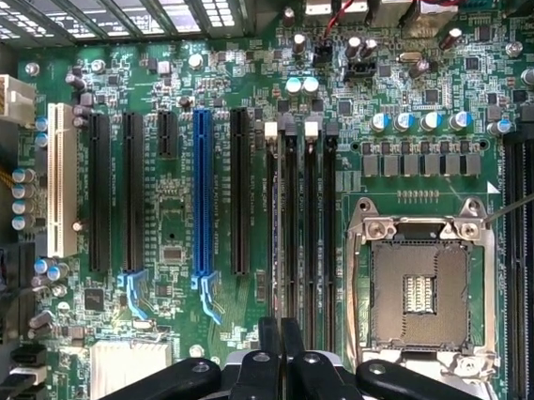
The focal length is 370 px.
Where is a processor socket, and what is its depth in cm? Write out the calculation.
Position in the image: (419, 288)
Endpoints: (346, 296), (495, 296)
Size in the image = 495 - 346 = 149 px
Actual size: about 7.8 cm
Distance = focal length * actual size / size in the image = 370 * 7.8 / 149 = 19.4 cm
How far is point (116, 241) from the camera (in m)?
0.214
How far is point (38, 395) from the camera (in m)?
0.212
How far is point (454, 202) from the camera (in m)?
0.196
